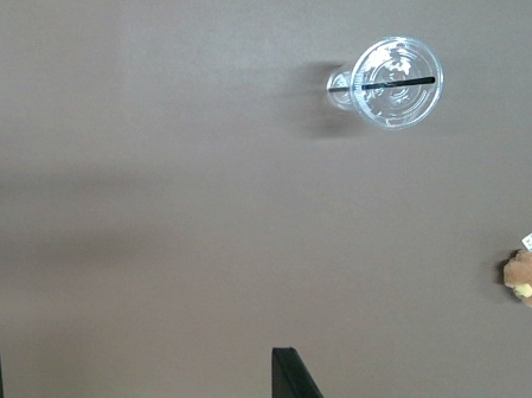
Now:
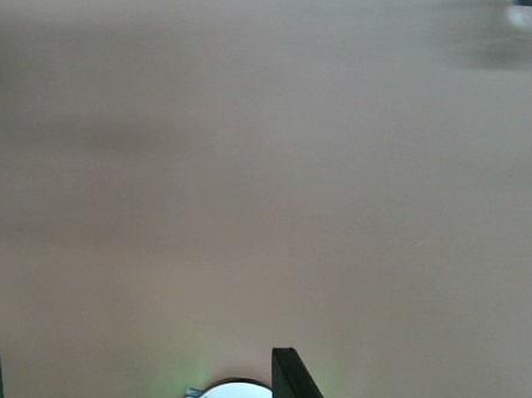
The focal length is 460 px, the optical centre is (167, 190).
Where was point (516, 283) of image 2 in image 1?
[394, 310]
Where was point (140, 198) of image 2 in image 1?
[71, 269]
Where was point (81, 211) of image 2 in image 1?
[19, 287]
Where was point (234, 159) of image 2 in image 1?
[146, 226]
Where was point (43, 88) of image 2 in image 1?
out of view
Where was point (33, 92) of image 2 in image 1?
out of view
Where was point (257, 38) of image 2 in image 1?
[152, 128]
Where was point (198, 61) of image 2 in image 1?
[109, 149]
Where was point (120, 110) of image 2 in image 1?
[49, 194]
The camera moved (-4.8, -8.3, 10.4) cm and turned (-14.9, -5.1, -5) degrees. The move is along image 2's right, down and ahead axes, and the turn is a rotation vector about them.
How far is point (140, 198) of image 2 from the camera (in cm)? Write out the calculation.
Match in image 1: (71, 269)
Lens distortion: small
With the camera's turn undone = (71, 269) rotated by (14.9, 5.1, 5) degrees = (113, 142)
Disparity in y = 142 - 198 = -56 px
Pixels from centre = 142 - 190 = -48 px
Depth = (focal length * move down - pixels from centre * move ahead) / disparity = (460 * (-8.3) - (-48) * 10.4) / (-56) = (-3818 - (-499.2)) / (-56) = -3318.8 / (-56) = 59.3 cm
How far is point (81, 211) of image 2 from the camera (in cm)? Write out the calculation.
Match in image 1: (19, 287)
Lens distortion: small
With the camera's turn undone = (19, 287) rotated by (14.9, 5.1, 5) degrees = (63, 154)
Disparity in y = 154 - 211 = -57 px
Pixels from centre = 154 - 190 = -36 px
Depth = (focal length * move down - pixels from centre * move ahead) / disparity = (460 * (-8.3) - (-36) * 10.4) / (-57) = (-3818 - (-374.4)) / (-57) = -3443.6 / (-57) = 60.4 cm
